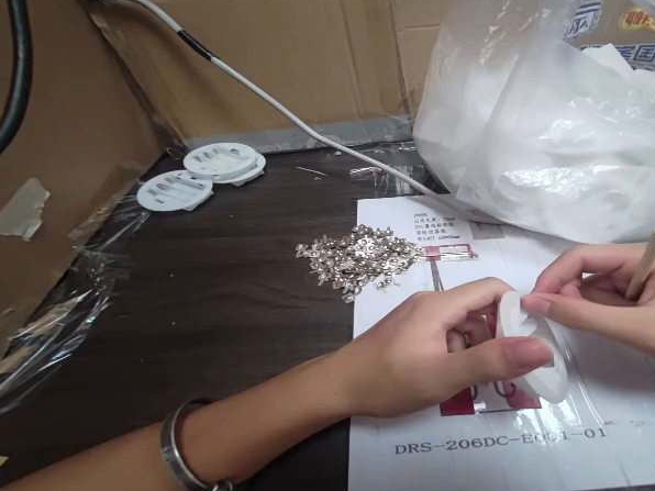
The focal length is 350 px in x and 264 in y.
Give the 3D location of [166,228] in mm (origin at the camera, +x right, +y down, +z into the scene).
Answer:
(-145, -21, 389)

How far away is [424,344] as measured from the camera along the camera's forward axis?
158 millimetres

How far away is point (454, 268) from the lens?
26.3cm

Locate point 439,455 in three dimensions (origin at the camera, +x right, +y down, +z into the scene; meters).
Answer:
(0.061, 0.154, 0.179)

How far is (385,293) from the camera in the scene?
0.866ft

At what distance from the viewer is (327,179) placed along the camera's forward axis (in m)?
0.38

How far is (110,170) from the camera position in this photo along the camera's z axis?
40.3 centimetres

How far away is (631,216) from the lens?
0.660 feet

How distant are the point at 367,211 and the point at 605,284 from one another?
220mm

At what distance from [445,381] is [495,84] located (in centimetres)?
22.6

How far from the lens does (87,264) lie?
1.211 ft

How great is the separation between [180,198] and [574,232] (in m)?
0.37

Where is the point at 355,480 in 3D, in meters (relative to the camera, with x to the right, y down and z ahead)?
(0.016, 0.167, 0.186)

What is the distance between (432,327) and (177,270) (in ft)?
0.80

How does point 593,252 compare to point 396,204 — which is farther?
point 396,204

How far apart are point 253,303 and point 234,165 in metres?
0.20

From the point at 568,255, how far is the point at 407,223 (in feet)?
0.55

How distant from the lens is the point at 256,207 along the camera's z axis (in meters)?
0.38

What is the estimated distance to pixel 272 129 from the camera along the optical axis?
41.9 cm
